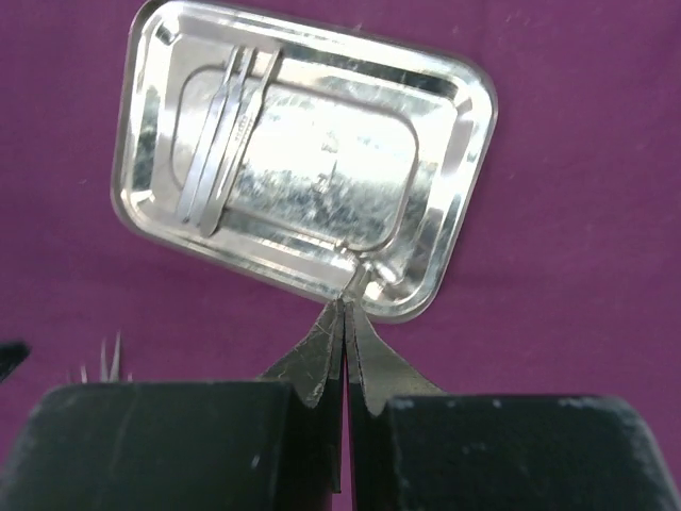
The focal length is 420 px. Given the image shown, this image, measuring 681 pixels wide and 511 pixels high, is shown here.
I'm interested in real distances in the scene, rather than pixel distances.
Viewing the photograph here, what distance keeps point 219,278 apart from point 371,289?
113 mm

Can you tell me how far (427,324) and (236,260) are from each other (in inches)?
5.53

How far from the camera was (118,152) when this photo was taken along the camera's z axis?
309 millimetres

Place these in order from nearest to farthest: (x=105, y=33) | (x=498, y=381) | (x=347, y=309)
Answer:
1. (x=347, y=309)
2. (x=498, y=381)
3. (x=105, y=33)

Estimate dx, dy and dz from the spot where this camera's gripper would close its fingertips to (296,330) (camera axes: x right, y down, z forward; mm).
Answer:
(-36, 31, 149)

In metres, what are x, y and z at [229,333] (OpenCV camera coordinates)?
(-0.090, 0.054, 0.313)

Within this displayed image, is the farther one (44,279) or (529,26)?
(44,279)

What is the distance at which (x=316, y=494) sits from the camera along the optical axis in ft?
0.20

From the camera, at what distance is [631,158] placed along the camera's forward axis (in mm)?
231

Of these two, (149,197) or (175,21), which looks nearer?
(175,21)

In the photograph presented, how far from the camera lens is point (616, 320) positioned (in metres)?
0.25

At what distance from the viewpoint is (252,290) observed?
11.87 inches

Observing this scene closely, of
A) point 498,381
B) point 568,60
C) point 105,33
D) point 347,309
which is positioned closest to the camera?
point 347,309

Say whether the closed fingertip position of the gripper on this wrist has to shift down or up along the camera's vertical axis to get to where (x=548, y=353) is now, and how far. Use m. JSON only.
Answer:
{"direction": "down", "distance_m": 0.039}

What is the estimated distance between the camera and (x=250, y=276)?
30.0cm

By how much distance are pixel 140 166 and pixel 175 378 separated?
0.547 ft

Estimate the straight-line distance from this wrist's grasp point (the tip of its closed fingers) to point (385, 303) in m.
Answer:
0.13

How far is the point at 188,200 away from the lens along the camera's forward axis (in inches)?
11.87

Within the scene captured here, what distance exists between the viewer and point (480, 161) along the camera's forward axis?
0.25m

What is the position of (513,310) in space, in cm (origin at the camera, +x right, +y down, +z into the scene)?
(10.3, 3.0, 26.0)

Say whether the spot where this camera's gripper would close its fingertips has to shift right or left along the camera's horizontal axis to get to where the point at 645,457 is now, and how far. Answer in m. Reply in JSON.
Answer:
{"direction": "right", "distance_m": 0.023}

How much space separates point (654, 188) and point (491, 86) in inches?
4.24

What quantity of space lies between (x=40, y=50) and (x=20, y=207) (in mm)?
124

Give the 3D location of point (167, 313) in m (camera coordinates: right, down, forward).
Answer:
(-0.141, 0.040, 0.323)

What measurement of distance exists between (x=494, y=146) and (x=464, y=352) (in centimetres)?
13.1

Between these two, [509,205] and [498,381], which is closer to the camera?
[509,205]

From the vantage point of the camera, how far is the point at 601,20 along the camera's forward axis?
223 millimetres
